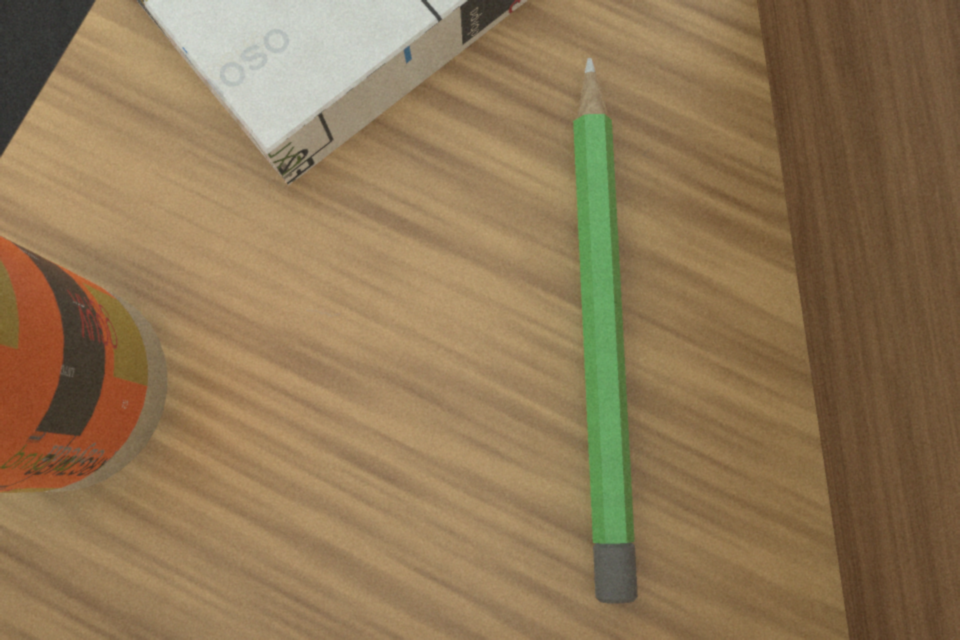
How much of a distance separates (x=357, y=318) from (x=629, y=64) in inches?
4.06

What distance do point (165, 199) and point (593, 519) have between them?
14.3cm

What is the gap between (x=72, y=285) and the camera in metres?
0.209

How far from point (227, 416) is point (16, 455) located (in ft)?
0.221

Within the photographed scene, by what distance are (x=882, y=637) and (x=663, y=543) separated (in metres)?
0.054

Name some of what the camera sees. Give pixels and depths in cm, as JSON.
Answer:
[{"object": "pencil", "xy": [604, 349], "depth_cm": 24.4}]

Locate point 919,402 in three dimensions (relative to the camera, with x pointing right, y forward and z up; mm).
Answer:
(88, 191, -16)

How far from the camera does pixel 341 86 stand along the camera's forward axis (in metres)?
0.238

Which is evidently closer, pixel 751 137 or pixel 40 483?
pixel 40 483

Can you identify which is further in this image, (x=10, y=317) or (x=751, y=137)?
(x=751, y=137)

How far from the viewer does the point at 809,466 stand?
248 millimetres

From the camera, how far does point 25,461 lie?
0.196m

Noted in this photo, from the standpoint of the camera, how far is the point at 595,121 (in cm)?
25.4

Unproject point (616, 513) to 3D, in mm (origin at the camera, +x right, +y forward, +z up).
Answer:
(34, 237, -48)

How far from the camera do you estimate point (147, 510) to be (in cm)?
24.8

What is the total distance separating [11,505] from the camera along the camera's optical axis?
0.248 meters

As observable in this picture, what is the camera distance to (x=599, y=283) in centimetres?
24.7

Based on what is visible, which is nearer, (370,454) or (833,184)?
(833,184)
